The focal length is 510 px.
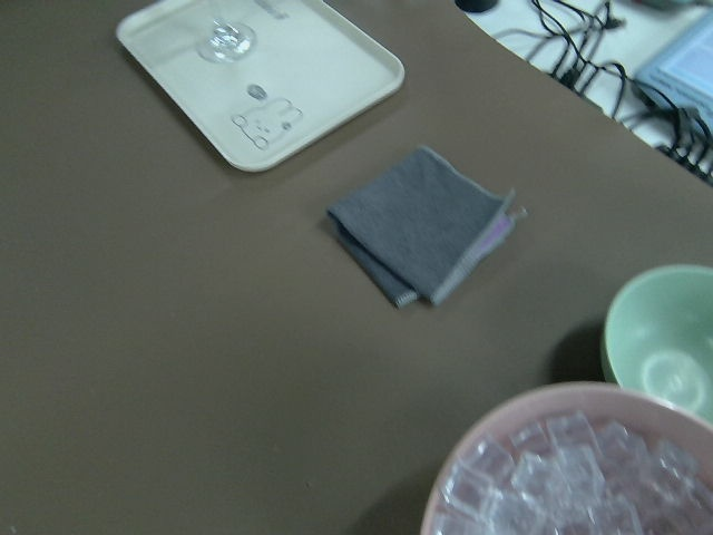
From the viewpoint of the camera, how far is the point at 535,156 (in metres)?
0.499

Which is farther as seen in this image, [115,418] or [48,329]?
[48,329]

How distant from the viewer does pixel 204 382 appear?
402mm

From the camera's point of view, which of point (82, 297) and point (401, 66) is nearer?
point (82, 297)

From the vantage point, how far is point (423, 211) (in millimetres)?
463

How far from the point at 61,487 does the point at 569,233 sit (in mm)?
453

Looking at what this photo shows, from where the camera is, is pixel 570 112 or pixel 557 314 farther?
pixel 570 112

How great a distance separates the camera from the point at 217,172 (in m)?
0.494

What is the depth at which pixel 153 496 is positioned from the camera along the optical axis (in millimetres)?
364

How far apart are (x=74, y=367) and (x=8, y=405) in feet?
0.177

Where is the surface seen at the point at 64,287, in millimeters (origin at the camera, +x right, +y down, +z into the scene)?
(-255, 18, 447)

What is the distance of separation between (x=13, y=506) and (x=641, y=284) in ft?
1.618

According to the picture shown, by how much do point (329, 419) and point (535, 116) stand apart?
359 mm

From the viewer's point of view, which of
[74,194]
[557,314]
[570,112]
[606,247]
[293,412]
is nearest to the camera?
[293,412]

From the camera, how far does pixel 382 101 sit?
0.538m

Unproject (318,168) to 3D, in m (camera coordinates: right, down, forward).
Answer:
(-0.038, -0.093, 0.495)

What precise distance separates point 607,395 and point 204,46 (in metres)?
0.521

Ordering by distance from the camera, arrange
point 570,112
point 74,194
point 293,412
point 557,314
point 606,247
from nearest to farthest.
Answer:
point 293,412, point 557,314, point 606,247, point 74,194, point 570,112

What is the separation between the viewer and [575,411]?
31.6 centimetres

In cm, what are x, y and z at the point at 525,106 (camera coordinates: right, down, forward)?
(17.1, -16.3, 52.6)

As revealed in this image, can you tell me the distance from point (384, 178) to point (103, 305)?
27.2cm

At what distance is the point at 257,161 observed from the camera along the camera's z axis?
19.53 inches

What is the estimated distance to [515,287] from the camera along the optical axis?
432 millimetres
